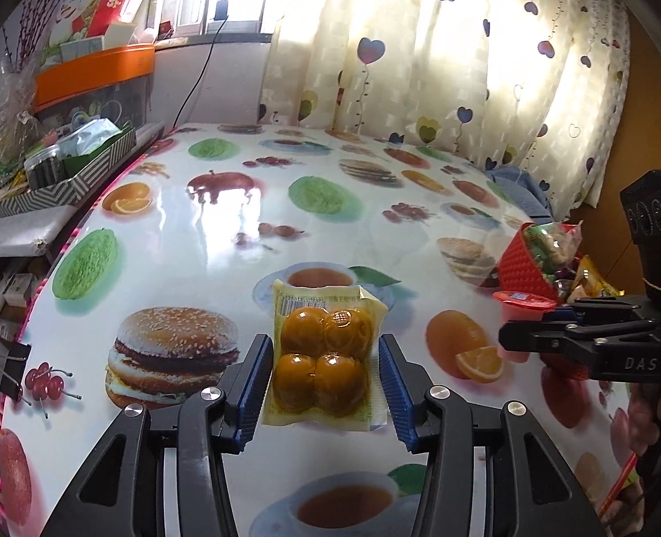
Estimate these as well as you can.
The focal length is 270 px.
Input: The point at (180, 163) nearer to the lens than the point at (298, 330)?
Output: no
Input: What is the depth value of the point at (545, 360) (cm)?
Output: Somewhere near 19.2 centimeters.
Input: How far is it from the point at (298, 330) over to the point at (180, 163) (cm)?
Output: Approximately 33.5 centimeters.
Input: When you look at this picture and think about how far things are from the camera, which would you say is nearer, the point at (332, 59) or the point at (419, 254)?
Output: The point at (419, 254), it seems.
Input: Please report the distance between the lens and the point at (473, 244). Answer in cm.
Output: That's 31.2 centimeters.
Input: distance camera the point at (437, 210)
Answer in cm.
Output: I'd estimate 35.5 centimeters.
